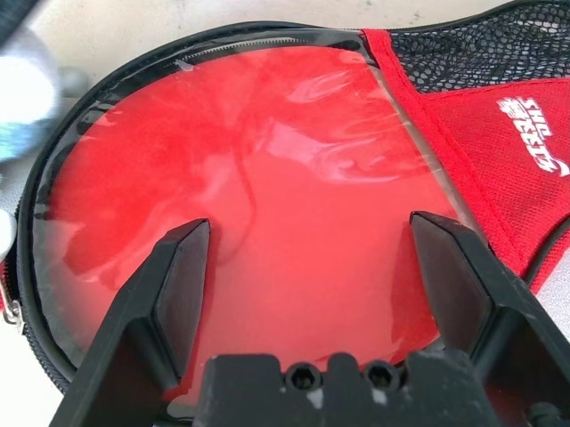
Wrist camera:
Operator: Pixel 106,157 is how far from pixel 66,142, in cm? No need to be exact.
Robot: about 2 centimetres
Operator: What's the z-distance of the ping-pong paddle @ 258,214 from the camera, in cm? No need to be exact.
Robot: about 14 centimetres
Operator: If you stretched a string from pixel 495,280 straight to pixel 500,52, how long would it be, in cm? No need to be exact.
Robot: about 14 centimetres
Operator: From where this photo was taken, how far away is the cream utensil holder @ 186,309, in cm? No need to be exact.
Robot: I'd need a view that shows the cream utensil holder, and this one doesn't.
